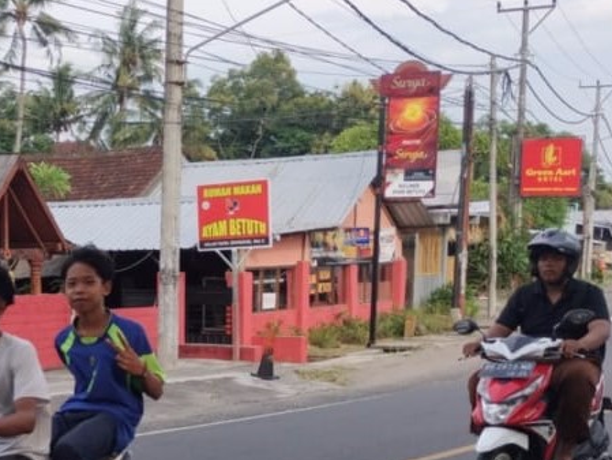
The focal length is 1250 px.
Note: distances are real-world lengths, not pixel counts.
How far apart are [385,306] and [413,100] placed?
877 cm

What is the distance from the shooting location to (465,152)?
33.3 metres

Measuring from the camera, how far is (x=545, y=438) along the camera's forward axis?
7.63m

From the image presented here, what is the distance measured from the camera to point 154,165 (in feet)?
124

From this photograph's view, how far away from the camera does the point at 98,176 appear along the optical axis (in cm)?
3862

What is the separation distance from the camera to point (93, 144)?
56.1 meters

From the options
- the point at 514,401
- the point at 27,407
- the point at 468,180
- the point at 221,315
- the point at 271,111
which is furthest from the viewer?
the point at 271,111

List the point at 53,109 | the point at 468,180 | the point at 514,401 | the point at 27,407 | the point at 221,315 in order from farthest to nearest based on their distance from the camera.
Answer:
the point at 53,109, the point at 468,180, the point at 221,315, the point at 514,401, the point at 27,407

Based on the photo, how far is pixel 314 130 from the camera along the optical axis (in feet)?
224

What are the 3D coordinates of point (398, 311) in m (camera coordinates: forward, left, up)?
(33.17, -2.45, -2.15)

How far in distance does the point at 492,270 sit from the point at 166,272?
1909 cm

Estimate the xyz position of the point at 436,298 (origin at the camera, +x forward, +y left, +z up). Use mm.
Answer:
(37372, -3893, -2023)

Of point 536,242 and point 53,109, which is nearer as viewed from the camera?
point 536,242

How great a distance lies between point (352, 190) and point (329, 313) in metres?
3.15

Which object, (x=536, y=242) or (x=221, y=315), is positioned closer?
(x=536, y=242)

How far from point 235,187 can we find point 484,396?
50.3 feet

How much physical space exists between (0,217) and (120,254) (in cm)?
762

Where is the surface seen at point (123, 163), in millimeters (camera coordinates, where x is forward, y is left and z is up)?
(38529, 5608, 2054)

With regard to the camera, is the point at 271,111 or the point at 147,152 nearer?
the point at 147,152

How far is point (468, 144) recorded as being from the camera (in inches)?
1308

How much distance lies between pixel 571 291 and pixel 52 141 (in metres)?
53.1

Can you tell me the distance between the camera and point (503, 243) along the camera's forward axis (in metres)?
44.7

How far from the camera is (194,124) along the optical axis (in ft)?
188
